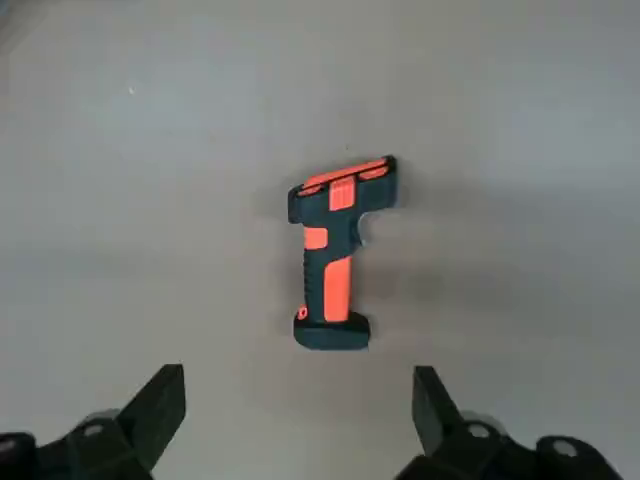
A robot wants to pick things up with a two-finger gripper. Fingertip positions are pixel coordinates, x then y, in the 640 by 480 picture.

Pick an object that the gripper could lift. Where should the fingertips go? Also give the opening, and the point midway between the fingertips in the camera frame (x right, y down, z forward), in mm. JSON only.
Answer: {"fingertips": [[294, 255], [364, 257]], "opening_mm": 68, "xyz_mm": [7, 11, 381]}

